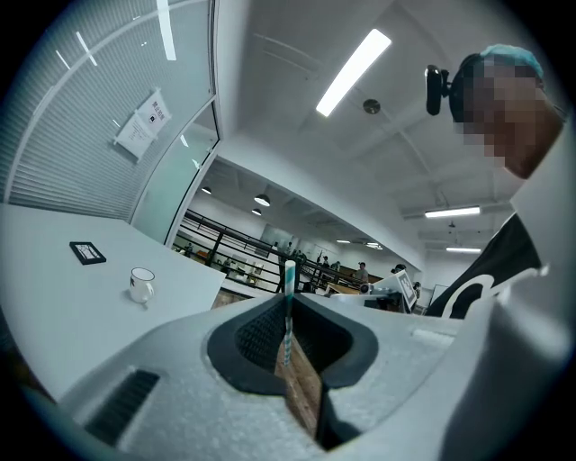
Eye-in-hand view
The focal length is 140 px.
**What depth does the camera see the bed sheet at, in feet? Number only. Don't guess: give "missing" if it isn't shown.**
missing

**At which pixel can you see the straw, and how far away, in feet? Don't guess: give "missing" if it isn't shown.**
(288,293), 0.3 feet

